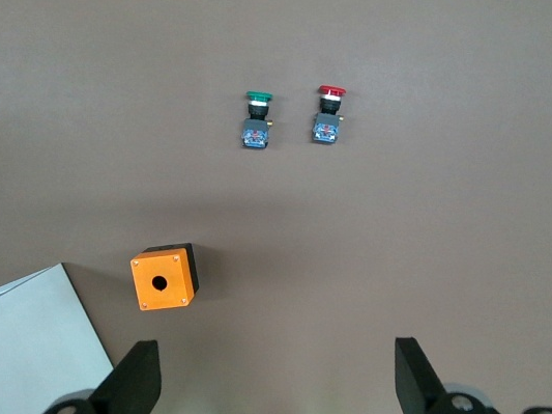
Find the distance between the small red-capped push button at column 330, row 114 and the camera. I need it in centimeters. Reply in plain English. Relative to the camera, the small red-capped push button at column 330, row 114 sits at a depth of 57 cm.
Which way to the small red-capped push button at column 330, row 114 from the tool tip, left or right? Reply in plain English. To grasp the small red-capped push button at column 330, row 114, the jaws have to slide right.
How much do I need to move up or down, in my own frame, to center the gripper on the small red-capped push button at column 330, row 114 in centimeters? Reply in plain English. From the hand camera's perspective, the small red-capped push button at column 330, row 114 is offset from the gripper centerline by 13 cm up.
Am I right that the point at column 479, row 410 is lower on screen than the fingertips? Yes.
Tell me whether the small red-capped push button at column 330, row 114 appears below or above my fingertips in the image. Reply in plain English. The small red-capped push button at column 330, row 114 appears above the fingertips in the image.
